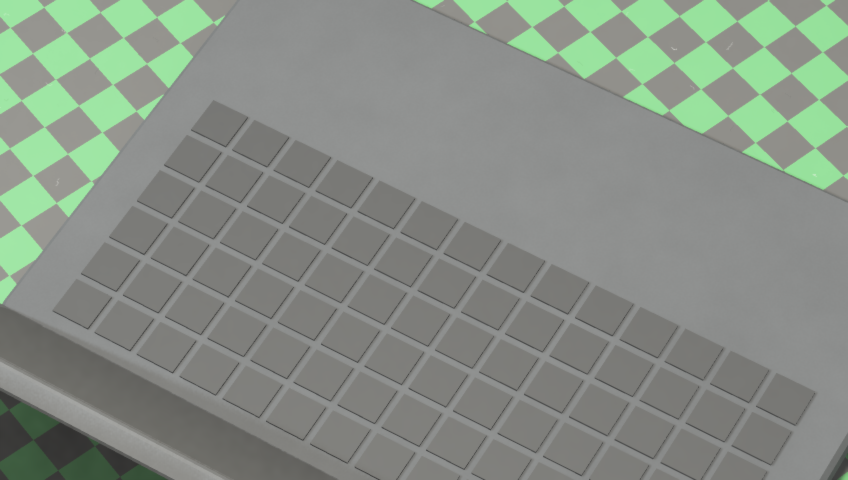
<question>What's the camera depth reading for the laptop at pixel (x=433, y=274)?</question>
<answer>119.9 centimeters</answer>
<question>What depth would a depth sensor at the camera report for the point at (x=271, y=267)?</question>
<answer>120.3 centimeters</answer>
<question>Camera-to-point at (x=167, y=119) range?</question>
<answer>124.2 centimeters</answer>
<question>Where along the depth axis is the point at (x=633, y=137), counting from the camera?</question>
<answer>123.1 centimeters</answer>
